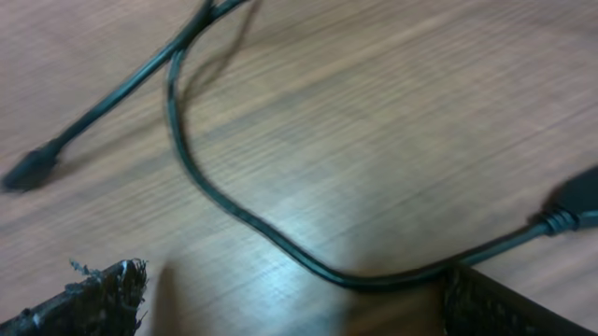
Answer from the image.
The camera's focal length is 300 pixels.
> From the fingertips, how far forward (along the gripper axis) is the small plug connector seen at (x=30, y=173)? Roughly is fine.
4cm.
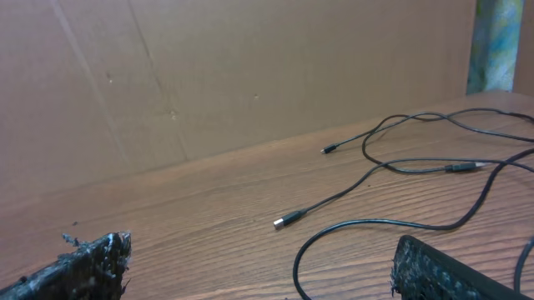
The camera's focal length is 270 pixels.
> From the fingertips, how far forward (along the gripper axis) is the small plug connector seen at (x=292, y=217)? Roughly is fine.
23cm.
